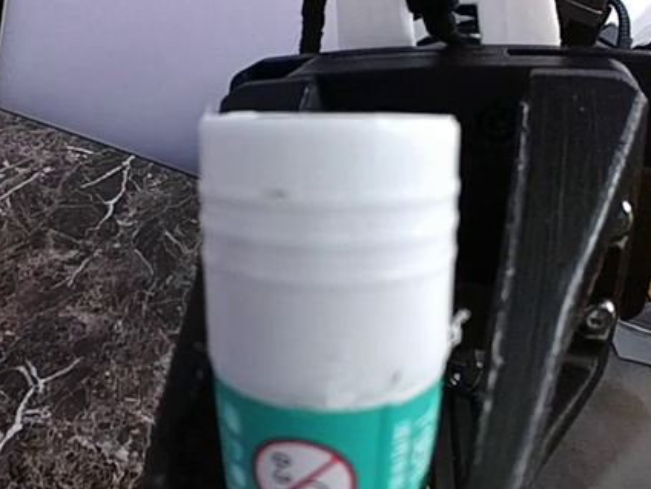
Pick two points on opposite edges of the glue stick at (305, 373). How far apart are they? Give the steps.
Actual size ≈ 2.1 cm
Edges: (215, 376), (442, 371)
Apparent size = sqrt((442 - 215)^2 + (376 - 371)^2) = 227 px
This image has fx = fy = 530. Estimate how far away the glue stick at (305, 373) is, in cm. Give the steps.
Depth = focal length * actual size / apparent size = 530 * 2.1 / 227 = 4.9 cm
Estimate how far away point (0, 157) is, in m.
0.58
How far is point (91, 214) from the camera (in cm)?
56.2
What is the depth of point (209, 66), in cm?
68.4
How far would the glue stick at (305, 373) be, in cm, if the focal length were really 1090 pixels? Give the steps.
Depth = focal length * actual size / apparent size = 1090 * 2.1 / 227 = 10.1 cm
